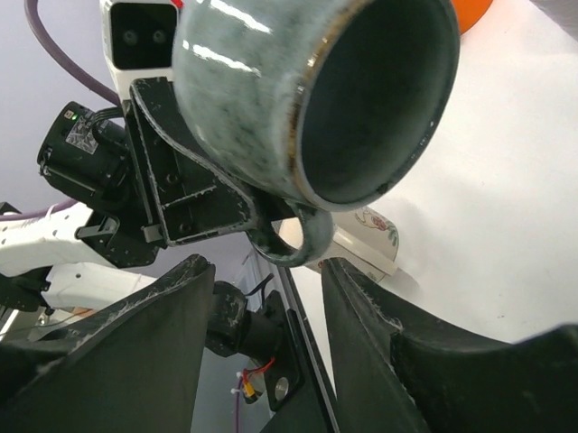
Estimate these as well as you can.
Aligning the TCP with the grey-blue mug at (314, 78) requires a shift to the right.
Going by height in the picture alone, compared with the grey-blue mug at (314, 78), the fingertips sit lower.
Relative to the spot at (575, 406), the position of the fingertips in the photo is higher.
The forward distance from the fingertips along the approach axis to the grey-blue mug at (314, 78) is 1.0 cm.
